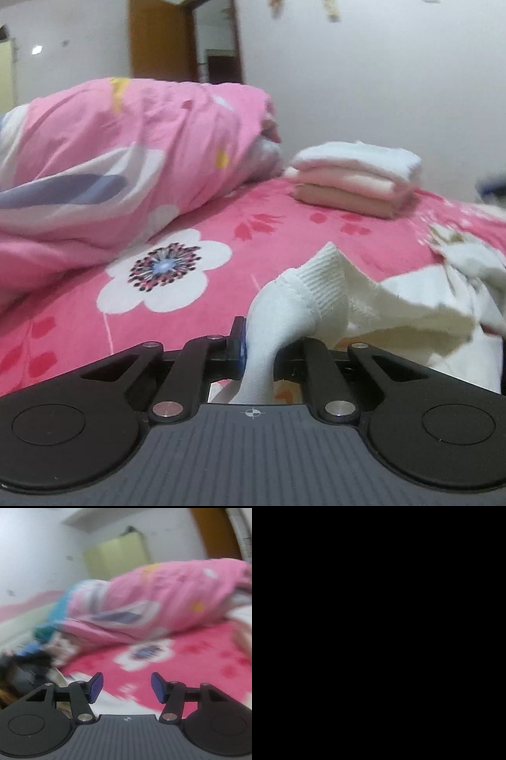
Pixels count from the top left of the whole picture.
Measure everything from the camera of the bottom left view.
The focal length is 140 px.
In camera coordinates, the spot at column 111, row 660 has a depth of 67 centimeters.
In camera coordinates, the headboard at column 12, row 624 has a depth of 113 centimeters.
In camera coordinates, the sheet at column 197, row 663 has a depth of 45 centimeters.
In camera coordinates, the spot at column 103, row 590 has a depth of 74 centimeters.
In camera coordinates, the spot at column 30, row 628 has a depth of 131 centimeters.
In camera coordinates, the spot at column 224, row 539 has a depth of 162 centimeters.
